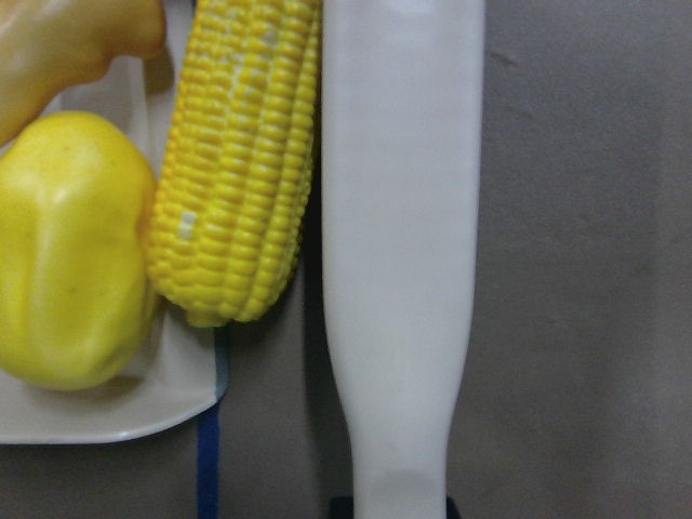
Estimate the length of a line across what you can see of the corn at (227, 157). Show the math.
Physical span ≈ 4.3 cm
Edges: (167, 146), (310, 173)
Span in pixels = √((310 − 167)² + (173 − 146)²) = 146 px
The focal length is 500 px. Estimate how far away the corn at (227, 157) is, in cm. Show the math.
Depth = focal length × physical span / span in pixels = 500 × 4.3 / 146 = 14.7 cm
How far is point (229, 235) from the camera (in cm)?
14.5
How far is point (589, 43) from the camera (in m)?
0.166
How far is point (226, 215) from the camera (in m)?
0.144
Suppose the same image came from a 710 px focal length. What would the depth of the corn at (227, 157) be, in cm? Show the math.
Depth = focal length × physical span / span in pixels = 710 × 4.3 / 146 = 20.9 cm
